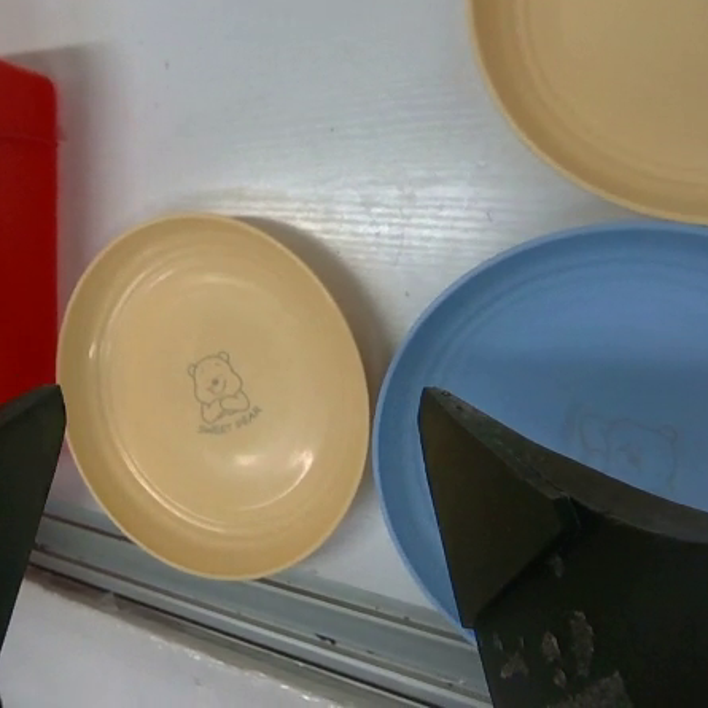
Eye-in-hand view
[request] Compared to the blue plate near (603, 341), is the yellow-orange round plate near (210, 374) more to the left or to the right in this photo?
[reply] left
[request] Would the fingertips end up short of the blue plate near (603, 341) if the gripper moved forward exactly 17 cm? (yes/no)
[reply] No
